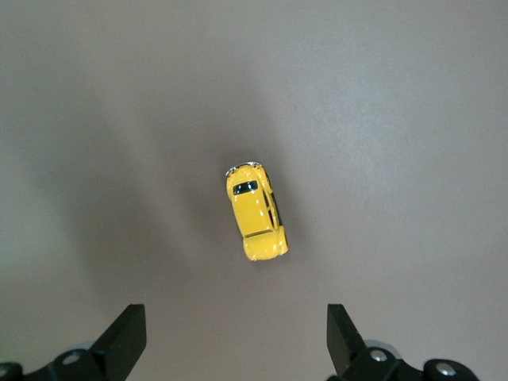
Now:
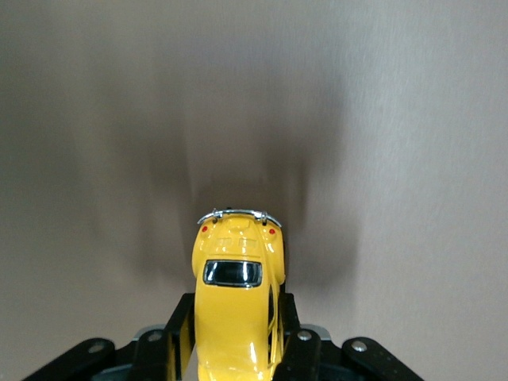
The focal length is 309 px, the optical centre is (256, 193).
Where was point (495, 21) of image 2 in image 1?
[325, 134]
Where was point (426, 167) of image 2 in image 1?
[327, 191]
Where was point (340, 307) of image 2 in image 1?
[321, 262]
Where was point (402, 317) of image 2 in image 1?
[349, 257]
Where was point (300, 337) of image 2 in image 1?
on the gripper
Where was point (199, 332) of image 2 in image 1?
moved
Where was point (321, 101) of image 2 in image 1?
[276, 182]
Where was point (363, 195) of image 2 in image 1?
[308, 211]
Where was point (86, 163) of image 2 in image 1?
[191, 239]
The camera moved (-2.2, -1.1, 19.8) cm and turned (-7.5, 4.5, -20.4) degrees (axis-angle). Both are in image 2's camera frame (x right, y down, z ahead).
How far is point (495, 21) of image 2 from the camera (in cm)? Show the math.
In image 1: (325, 134)
Lens distortion: small
Corrected for the turn = (325, 134) rotated by (7.5, -4.5, 20.4) degrees = (325, 117)
Shift in x = 325 - 495 = -170 px
Pixels from centre = 325 - 256 = 69 px
Depth = (focal length * move right - pixels from centre * move ahead) / shift = (309 * (-2.2) - 69 * 19.8) / (-170) = (-679.8 - 1366.2) / (-170) = -2046 / (-170) = 12.0 cm
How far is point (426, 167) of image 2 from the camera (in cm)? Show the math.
In image 1: (327, 191)
Lens distortion: small
Corrected for the turn = (327, 191) rotated by (7.5, -4.5, 20.4) degrees = (306, 172)
Shift in x = 306 - 426 = -120 px
Pixels from centre = 306 - 256 = 50 px
Depth = (focal length * move right - pixels from centre * move ahead) / shift = (309 * (-2.2) - 50 * 19.8) / (-120) = (-679.8 - 990) / (-120) = -1669.8 / (-120) = 13.9 cm
